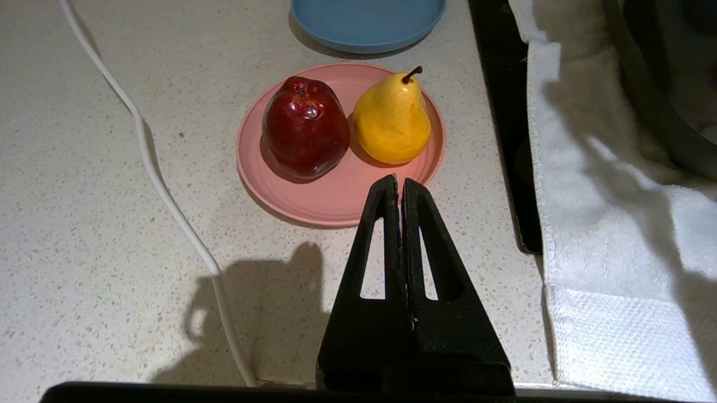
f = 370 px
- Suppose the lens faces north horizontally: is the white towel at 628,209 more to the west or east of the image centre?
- East.
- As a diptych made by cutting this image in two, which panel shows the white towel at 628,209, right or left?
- Right.
